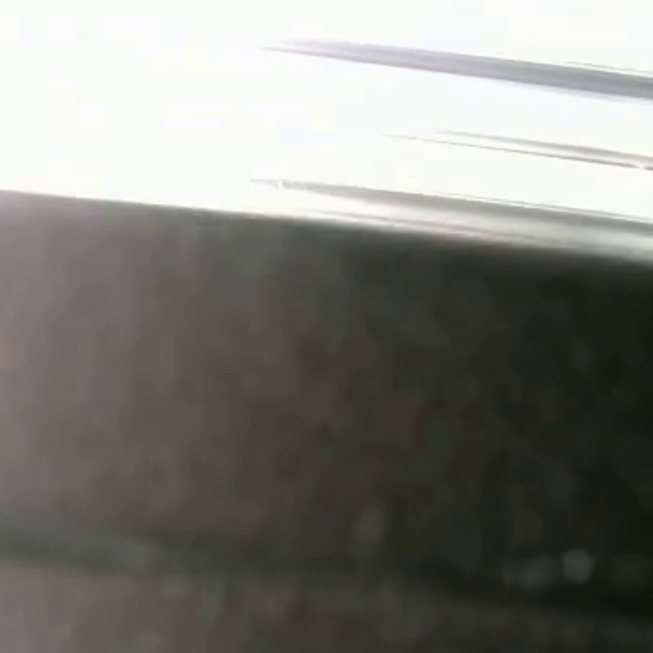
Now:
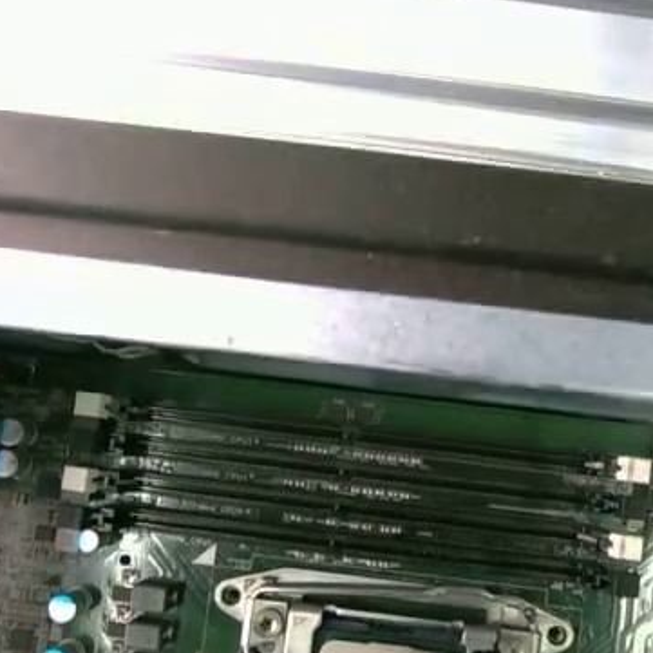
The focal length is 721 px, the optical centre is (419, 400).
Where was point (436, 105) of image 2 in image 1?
[439, 83]
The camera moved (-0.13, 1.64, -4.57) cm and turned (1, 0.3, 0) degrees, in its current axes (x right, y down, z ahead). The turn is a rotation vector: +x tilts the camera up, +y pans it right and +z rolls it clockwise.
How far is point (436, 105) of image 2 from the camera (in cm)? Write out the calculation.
Same point in image 1: (439, 83)
Lens distortion: small
Corrected for the turn = (439, 83) rotated by (-1, -0.3, 0) degrees = (435, 98)
Shift in y = 98 − 105 = -7 px, too small to triangulate
Depth ≈ 24.0 cm
